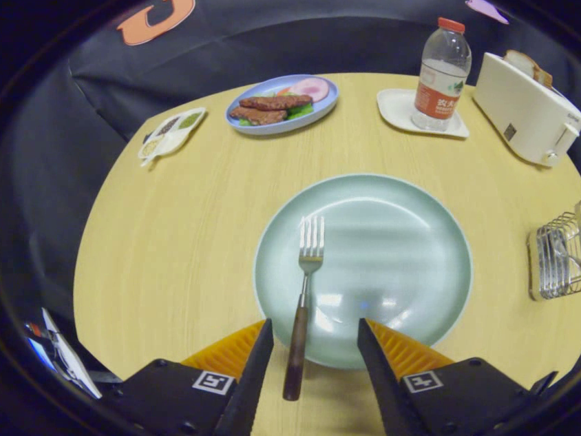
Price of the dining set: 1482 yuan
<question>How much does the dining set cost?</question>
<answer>The dining set costs 1482 yuan.</answer>
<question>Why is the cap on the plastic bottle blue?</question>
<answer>It isn't blue; the cap is red.</answer>
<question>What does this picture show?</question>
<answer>A robot gripper is over a light wooden table set with a plate, a fork, a dish of food, a bottle and a toaster.</answer>
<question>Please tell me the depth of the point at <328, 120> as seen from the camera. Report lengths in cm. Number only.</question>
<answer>33.1</answer>
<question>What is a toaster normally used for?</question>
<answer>Toasting bread.</answer>
